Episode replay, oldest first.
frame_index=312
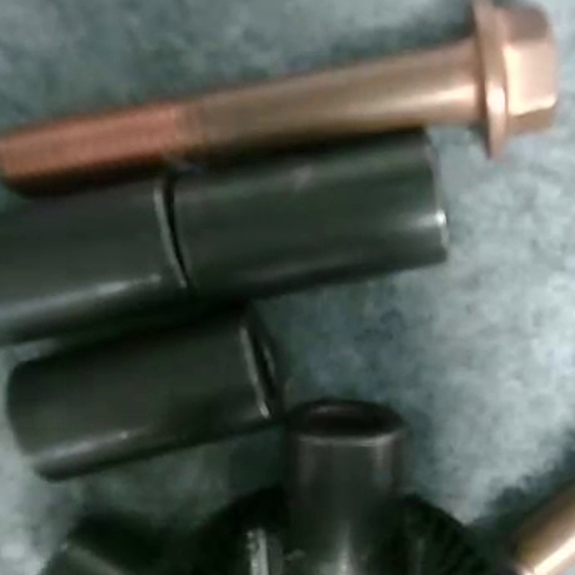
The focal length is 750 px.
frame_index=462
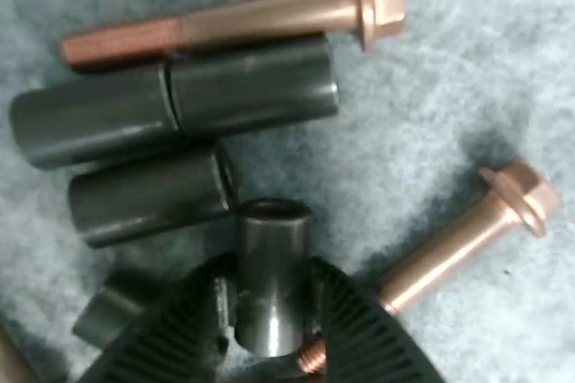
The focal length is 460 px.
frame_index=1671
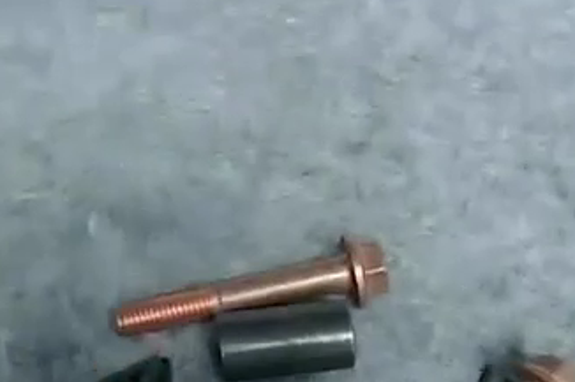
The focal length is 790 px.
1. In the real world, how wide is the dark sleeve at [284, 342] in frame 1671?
Approx. 1.6 centimeters.
